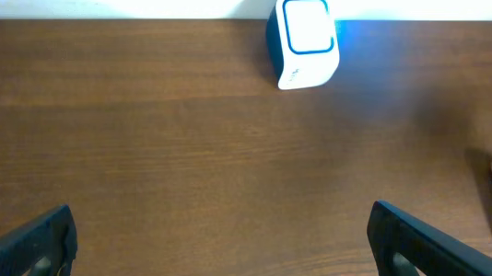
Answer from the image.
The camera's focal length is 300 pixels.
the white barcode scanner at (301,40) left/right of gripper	Right
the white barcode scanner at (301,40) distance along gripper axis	37.5 cm
